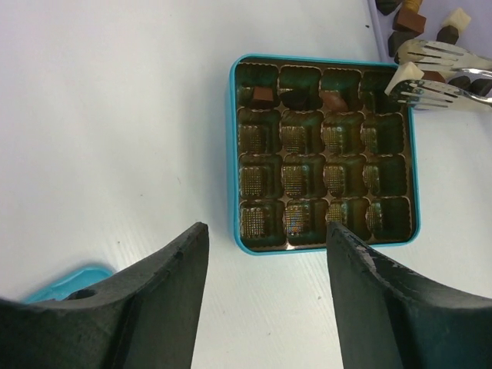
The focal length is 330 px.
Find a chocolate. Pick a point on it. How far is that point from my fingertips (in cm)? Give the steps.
Where the fingertips would meet: at (266, 227), depth ≈ 14.9 cm
Chocolate: at (409, 22), depth ≈ 38.6 cm
Ahead = object depth - fingertip depth = 38.6 - 14.9 = 23.7 cm
Right of the fingertips ≈ 16.4 cm
Down from the fingertips ≈ -20.9 cm
Total distance = √(ahead² + right² + down²) = √(23.7² + 16.4² + (-20.9)²) = 35.6 cm
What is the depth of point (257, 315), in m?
0.341
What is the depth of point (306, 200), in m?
0.324
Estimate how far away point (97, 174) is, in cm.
31.9
